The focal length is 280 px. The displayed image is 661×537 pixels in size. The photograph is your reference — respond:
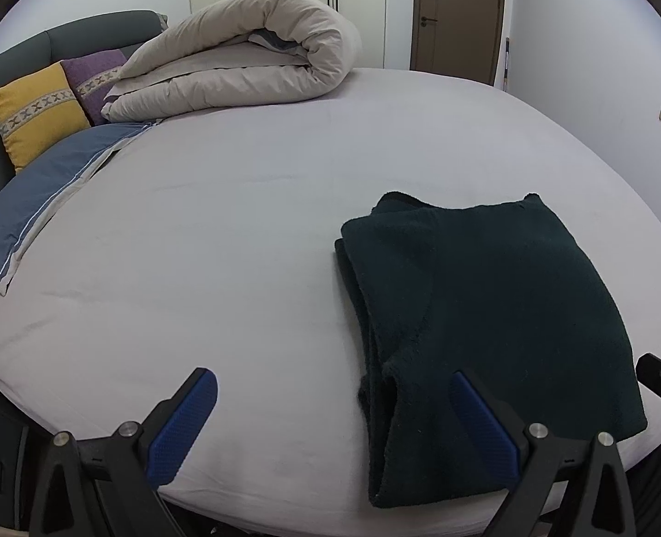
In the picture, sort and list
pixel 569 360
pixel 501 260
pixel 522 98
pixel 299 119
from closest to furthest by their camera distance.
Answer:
1. pixel 569 360
2. pixel 501 260
3. pixel 299 119
4. pixel 522 98

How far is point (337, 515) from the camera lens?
119 millimetres

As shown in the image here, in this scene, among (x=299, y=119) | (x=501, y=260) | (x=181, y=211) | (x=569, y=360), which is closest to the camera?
(x=569, y=360)

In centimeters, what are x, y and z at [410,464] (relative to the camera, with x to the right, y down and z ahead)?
(4.4, 10.6, 12.3)

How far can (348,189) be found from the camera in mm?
342

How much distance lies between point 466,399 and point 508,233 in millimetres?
223

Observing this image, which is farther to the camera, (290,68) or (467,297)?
(290,68)

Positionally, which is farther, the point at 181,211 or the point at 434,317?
the point at 181,211

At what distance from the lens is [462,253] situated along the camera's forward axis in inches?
9.35

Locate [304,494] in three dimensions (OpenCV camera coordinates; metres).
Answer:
(-0.016, 0.133, 0.128)

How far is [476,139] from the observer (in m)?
0.497

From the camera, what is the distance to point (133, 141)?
64.5 cm

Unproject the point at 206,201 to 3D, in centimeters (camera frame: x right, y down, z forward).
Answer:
(-16.2, -9.0, 34.2)

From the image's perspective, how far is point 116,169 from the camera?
50.8cm

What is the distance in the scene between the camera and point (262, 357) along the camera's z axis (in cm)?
19.4

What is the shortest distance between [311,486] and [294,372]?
0.080 meters

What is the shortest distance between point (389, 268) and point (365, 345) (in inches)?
2.81

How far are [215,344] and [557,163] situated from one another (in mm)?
722

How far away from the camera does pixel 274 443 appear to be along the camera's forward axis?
0.496ft

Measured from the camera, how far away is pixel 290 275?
9.76 inches

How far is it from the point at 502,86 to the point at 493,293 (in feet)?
10.908

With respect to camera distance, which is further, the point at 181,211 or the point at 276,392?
the point at 181,211

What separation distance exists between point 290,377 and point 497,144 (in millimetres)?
599
